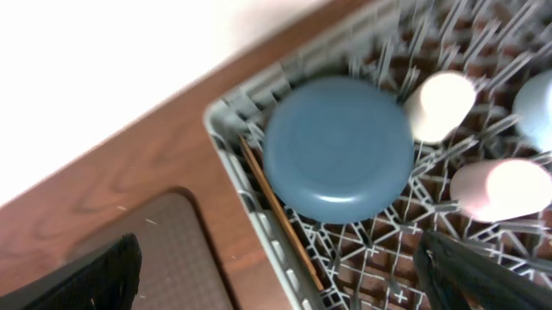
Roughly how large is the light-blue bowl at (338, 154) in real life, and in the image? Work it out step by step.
True size ≈ 18.0 cm
Opposite edges: (267, 126), (409, 173)
Apparent size = √((409 - 267)² + (173 - 126)²) = 150 px
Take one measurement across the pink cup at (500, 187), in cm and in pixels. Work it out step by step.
True size ≈ 6.5 cm
Opposite edges: (498, 159), (503, 218)
Apparent size = √((503 - 498)² + (218 - 159)²) = 59 px
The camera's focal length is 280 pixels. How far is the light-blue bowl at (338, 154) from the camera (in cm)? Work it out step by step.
Distance = focal length × true size / apparent size = 280 × 18.0 / 150 = 33.6 cm
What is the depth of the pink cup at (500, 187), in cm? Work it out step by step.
Distance = focal length × true size / apparent size = 280 × 6.5 / 59 = 30.8 cm
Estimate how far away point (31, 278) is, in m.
0.54
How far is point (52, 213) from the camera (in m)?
0.56
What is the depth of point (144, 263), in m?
0.48
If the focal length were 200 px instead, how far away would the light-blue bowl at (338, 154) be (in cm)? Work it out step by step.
Distance = focal length × true size / apparent size = 200 × 18.0 / 150 = 24.0 cm
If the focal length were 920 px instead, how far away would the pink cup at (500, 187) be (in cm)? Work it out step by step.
Distance = focal length × true size / apparent size = 920 × 6.5 / 59 = 101.4 cm
